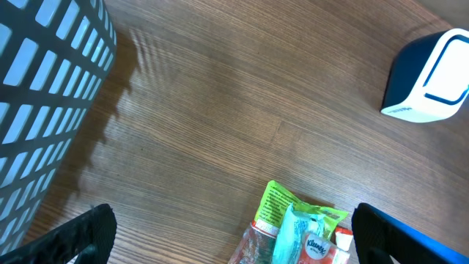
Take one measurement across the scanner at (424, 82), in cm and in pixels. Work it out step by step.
Actual span ≈ 12.6 cm
Opposite edges: (424, 37), (424, 122)
Span in the image = 122 − 37 = 85 px
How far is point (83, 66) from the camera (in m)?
0.221
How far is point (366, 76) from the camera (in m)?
0.384
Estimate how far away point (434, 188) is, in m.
0.417
